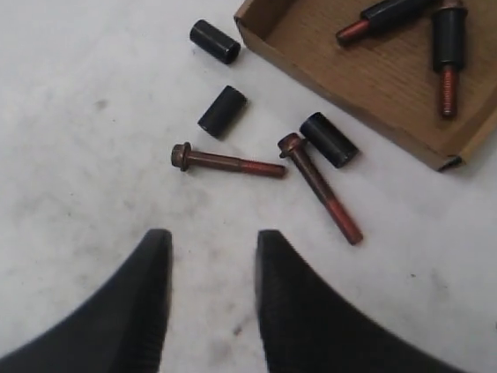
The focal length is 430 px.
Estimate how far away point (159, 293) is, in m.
0.097
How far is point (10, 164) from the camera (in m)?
0.327
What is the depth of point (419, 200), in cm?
25.3
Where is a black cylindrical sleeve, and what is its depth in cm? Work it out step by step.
Position in the image: (223, 110)
Endpoints: (208, 132), (239, 92)
Size in pixels = sqrt((239 - 208)**2 + (132 - 92)**2) = 51 px
Physical size ~ 3.3 cm
Depth = focal length * physical size / size in pixels = 430 * 3.3 / 51 = 27.8 cm
